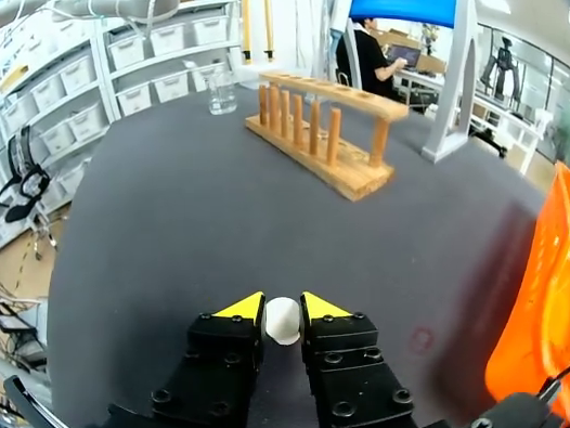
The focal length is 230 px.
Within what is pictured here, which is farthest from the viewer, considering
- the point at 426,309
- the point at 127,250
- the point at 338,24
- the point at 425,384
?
the point at 338,24

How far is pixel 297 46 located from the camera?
6.985 feet

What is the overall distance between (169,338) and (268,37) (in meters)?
2.267

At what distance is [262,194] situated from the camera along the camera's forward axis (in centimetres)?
22.3

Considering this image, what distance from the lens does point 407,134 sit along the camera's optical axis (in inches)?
12.97

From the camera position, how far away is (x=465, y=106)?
0.883 ft

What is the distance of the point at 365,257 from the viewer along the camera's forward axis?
0.537ft

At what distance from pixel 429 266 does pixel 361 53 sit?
1722 mm

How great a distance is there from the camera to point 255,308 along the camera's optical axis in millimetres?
89

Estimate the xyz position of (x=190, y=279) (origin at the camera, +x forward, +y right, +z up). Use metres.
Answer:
(0.155, -0.070, -0.048)

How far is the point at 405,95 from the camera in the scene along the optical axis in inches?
101.69

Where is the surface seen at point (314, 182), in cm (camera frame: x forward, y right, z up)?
(23.5, 3.1, 3.3)

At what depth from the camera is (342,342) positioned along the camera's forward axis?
2.68 inches

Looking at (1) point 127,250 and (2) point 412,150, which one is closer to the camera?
(1) point 127,250

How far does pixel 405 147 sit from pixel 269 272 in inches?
10.55

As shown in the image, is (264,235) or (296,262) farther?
(264,235)

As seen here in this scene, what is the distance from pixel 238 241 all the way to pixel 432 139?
0.280 meters

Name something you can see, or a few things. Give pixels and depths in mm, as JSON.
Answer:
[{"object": "white stopper", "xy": [282, 323], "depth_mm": 94}]
